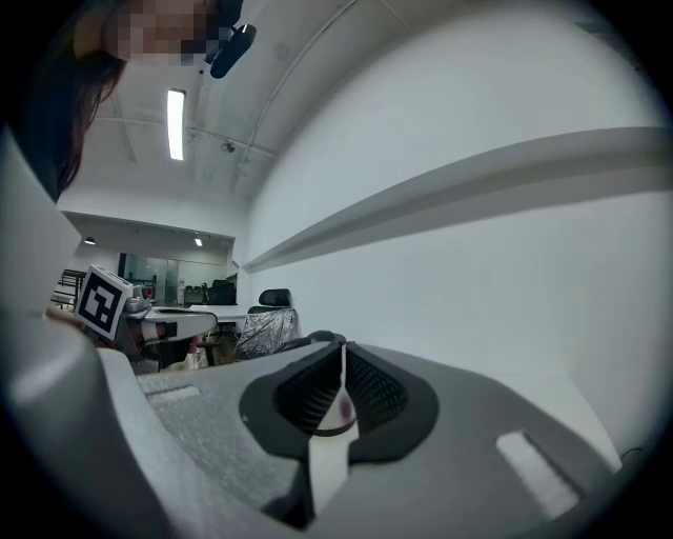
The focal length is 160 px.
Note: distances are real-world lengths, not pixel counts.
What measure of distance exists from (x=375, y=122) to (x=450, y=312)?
0.841 metres

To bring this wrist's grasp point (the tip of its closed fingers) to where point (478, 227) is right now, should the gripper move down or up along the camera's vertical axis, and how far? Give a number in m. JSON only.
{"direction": "up", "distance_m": 0.175}

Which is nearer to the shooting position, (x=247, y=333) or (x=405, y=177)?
(x=405, y=177)

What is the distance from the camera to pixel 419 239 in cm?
56.4

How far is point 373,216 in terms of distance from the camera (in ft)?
2.381

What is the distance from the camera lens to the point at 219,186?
2.641 metres

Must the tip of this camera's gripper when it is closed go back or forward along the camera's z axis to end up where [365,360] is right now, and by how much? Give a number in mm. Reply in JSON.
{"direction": "back", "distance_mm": 24}

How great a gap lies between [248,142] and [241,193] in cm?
150.2

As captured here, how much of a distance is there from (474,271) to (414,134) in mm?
500

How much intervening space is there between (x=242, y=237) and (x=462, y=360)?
3658 millimetres

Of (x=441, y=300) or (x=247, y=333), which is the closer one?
(x=441, y=300)

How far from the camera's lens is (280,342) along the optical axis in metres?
1.064

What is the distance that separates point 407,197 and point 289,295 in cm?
120.0

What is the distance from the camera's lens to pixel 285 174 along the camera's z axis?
138.0 centimetres

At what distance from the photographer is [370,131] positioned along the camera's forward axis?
1.928 feet

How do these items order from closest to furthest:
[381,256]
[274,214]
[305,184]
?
[381,256] < [305,184] < [274,214]

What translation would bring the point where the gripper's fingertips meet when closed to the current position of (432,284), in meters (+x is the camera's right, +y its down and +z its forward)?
(0.333, 0.012, 0.411)

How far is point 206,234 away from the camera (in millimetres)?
2568

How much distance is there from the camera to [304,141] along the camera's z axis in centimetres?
115.7

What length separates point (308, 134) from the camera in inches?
43.70

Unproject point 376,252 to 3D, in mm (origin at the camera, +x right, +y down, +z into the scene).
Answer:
(165, -65, 712)

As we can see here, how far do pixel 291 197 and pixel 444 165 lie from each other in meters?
1.082

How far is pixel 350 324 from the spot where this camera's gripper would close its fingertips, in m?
0.753

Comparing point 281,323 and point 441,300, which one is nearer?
point 441,300

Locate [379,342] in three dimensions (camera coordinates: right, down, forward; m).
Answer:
(0.176, 0.350, 0.679)

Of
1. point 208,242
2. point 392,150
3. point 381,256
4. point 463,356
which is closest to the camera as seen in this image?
point 463,356

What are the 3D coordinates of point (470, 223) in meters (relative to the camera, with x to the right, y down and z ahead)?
(0.421, -0.139, 0.424)
